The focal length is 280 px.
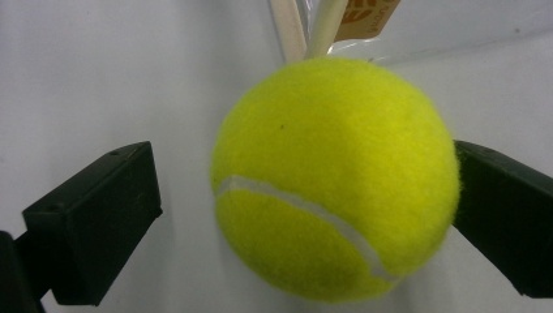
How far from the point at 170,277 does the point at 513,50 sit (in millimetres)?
174

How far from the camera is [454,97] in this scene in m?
0.119

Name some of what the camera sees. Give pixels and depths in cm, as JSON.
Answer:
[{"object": "ball", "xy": [333, 176], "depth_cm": 5.9}]

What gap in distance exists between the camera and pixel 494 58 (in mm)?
121

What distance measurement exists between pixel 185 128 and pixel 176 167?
0.017 meters

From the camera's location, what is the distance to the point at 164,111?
123mm

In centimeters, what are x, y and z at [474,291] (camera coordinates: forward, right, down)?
(11.0, 7.8, 5.3)

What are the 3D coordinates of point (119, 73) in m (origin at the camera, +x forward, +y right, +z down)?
(0.127, -0.071, -0.037)

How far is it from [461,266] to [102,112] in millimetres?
164

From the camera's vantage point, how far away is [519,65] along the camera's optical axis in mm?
120

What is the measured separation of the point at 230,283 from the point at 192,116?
7.1 centimetres

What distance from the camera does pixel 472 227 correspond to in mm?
75

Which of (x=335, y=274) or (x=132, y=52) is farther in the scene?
(x=132, y=52)

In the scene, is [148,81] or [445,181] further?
[148,81]

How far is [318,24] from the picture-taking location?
0.076 metres

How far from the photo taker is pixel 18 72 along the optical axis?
0.428ft

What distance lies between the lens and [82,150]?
4.89 inches
